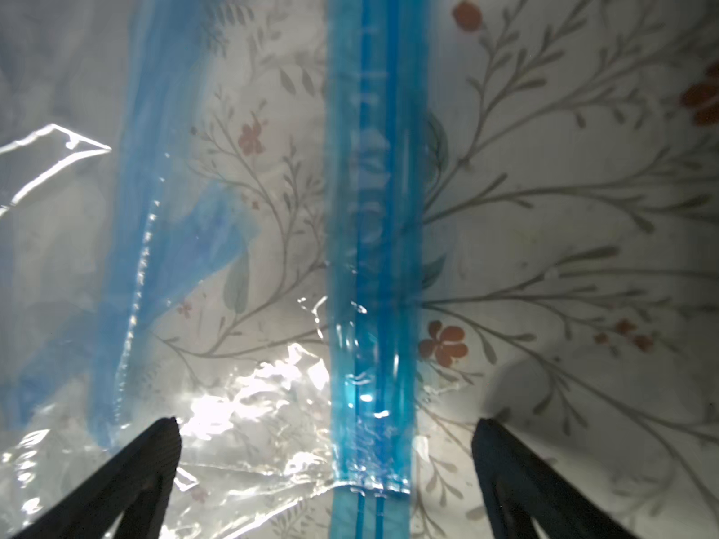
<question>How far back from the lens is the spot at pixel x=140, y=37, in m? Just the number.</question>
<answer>0.133</answer>
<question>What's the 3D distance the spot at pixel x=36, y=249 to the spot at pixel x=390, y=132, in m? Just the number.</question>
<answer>0.241</answer>
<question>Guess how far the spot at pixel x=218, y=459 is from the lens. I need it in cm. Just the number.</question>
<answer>15.7</answer>
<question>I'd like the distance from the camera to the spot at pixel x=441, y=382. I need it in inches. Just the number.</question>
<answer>4.4</answer>
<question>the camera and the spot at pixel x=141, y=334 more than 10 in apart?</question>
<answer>No</answer>
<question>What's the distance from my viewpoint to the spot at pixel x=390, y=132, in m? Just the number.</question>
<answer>0.106</answer>
